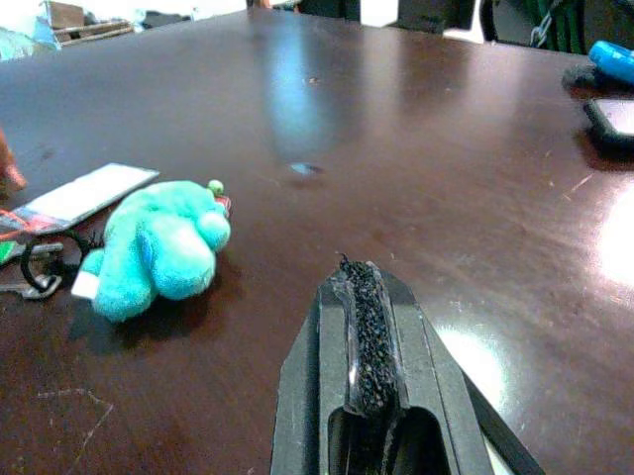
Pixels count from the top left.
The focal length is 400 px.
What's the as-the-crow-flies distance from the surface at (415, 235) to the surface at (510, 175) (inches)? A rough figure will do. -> 4
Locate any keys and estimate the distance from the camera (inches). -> (44, 287), 9in
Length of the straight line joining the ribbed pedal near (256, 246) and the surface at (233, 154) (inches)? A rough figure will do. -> not found
